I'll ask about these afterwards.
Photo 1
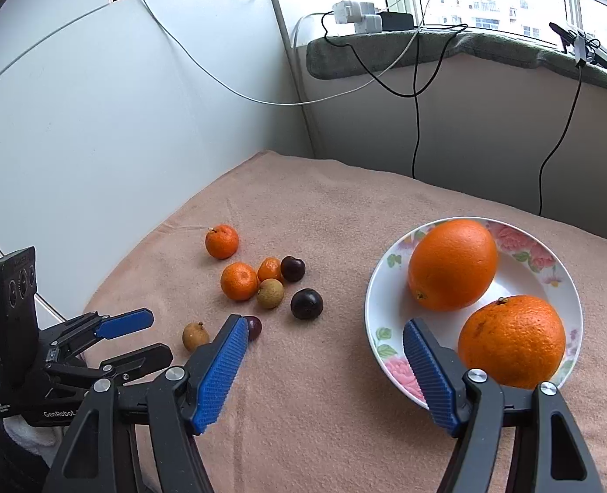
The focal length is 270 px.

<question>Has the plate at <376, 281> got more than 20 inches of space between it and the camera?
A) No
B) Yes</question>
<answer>A</answer>
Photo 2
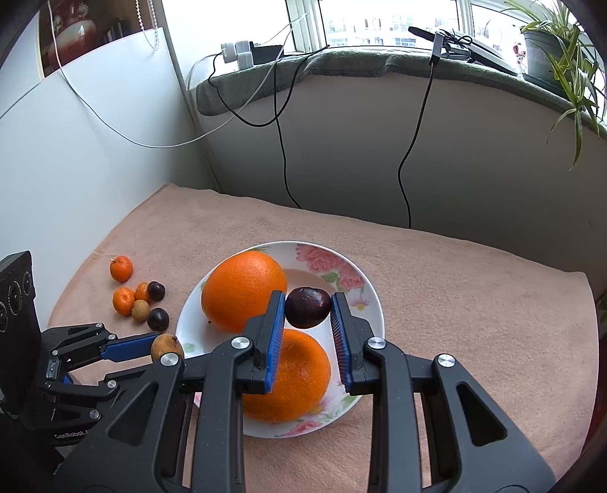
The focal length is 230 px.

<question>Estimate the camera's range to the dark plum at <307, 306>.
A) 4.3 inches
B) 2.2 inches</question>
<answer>A</answer>
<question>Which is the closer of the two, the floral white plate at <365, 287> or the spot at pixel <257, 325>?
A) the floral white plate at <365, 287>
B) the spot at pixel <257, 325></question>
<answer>B</answer>
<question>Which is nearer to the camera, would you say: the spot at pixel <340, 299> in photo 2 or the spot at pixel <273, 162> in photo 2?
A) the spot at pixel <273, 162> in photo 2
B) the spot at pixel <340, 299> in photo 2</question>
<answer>B</answer>
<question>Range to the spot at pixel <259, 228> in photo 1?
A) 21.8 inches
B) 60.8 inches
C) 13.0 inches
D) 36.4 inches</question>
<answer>C</answer>
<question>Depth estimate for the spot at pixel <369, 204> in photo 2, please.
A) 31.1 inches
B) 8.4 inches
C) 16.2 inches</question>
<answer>C</answer>
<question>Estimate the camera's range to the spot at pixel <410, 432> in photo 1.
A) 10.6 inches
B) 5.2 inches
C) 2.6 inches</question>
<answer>B</answer>
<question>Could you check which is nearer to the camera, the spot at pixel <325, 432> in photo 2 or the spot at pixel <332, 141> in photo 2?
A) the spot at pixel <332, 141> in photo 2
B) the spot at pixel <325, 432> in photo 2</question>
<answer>B</answer>
